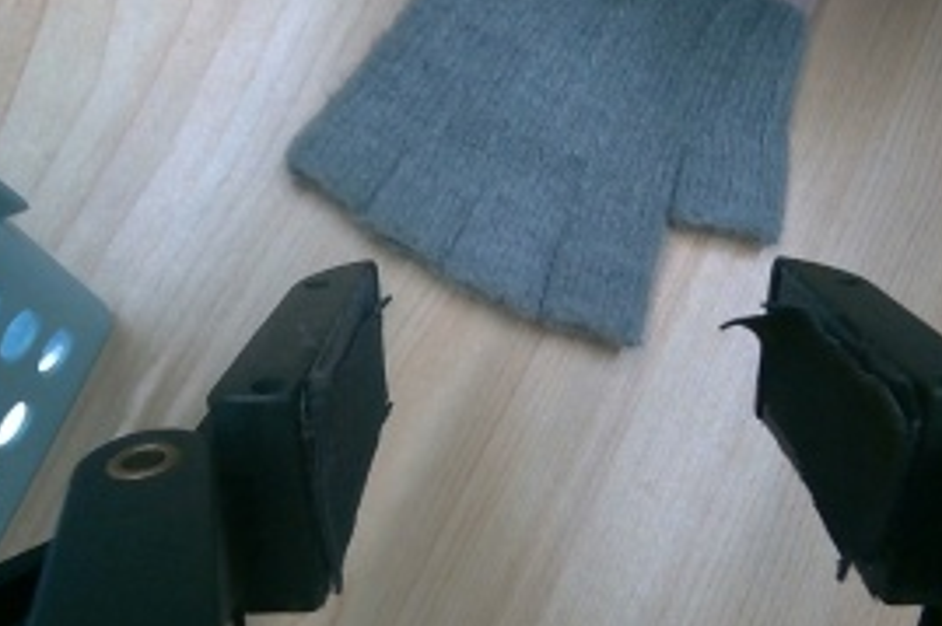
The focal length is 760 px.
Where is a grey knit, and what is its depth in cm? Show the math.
Location: (555, 117)
Endpoints: (408, 8), (769, 237)
Span in pixels = √((769 - 408)² + (237 - 8)²) = 428 px
Actual span ≈ 10.8 cm
Depth = focal length × actual span / span in pixels = 760 × 10.8 / 428 = 19.2 cm
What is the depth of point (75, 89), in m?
0.18
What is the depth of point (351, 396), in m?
0.09
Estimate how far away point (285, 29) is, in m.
0.19
